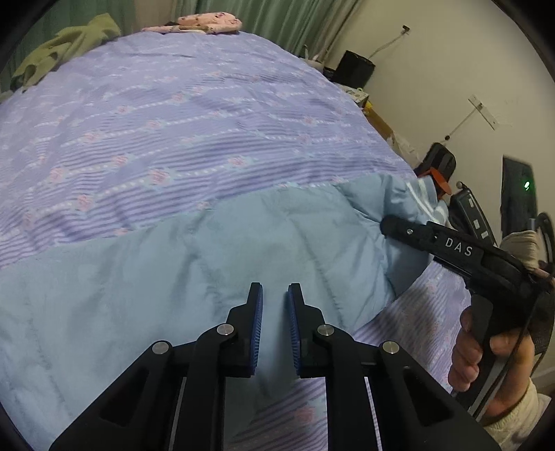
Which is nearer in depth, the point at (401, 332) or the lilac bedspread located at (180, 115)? point at (401, 332)
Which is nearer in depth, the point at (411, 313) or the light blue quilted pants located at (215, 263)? light blue quilted pants located at (215, 263)
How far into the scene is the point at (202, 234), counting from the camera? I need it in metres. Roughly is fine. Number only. 0.16
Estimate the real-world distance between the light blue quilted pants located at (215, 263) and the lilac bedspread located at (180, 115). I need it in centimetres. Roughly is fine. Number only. 21
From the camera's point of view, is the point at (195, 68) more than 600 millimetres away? No.
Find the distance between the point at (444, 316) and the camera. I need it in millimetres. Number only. 228
